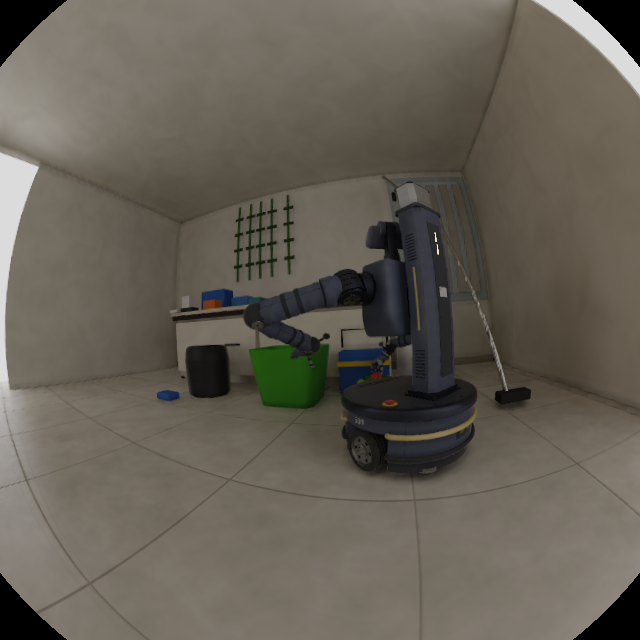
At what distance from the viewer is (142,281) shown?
2986 mm

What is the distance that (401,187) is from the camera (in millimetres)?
788

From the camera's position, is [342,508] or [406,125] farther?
[406,125]

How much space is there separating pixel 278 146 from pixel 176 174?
54.00 inches

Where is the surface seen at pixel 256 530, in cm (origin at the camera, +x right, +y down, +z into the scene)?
(-16.0, 53.1, 44.5)

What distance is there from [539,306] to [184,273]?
467.7cm

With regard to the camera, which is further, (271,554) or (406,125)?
(406,125)

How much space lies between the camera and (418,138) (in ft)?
6.75

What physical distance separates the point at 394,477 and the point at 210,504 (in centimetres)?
58.6

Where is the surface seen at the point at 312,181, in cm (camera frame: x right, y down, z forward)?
(-10.4, -191.1, 302.5)

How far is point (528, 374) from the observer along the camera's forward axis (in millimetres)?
1568

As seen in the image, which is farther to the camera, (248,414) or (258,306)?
(248,414)

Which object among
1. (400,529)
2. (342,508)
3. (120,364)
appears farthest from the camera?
(120,364)

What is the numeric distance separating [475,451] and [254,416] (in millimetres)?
1198

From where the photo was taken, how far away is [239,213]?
3.38 m

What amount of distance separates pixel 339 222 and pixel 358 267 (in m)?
0.66

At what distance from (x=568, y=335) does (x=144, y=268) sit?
4.87 m

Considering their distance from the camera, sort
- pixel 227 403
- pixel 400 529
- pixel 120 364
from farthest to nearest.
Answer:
pixel 120 364
pixel 227 403
pixel 400 529

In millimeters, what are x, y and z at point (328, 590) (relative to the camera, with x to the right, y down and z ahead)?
(16, 513, 261)

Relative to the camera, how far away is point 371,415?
0.69 meters

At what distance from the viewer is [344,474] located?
72.8cm

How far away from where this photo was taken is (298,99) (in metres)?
1.57

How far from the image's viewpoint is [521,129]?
104.3 centimetres
